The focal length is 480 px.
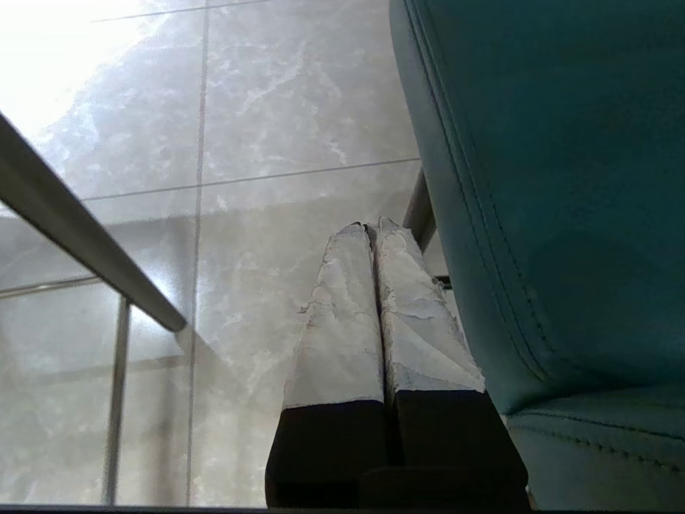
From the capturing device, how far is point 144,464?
67.8 cm

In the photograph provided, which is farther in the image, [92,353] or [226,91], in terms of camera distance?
[226,91]

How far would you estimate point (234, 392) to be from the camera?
0.726 meters

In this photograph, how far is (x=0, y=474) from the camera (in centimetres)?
67.3

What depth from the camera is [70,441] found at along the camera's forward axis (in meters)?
0.695

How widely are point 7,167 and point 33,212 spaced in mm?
55

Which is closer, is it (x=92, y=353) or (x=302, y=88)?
(x=92, y=353)

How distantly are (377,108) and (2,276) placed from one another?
79.3 cm

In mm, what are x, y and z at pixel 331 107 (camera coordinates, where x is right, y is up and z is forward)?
(-25, 318, 1026)

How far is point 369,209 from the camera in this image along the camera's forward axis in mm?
887

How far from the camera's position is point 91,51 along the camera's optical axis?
1167 mm

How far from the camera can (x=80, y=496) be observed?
26.13 inches

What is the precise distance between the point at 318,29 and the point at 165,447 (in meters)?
0.973

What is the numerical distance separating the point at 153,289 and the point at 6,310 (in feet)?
1.157

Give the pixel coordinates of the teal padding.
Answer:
[590, 177]

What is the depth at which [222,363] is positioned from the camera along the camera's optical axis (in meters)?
0.750

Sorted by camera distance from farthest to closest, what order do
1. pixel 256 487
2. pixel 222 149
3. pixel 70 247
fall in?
pixel 222 149 > pixel 256 487 > pixel 70 247

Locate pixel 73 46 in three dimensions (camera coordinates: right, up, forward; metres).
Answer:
(-0.680, 0.533, 1.184)
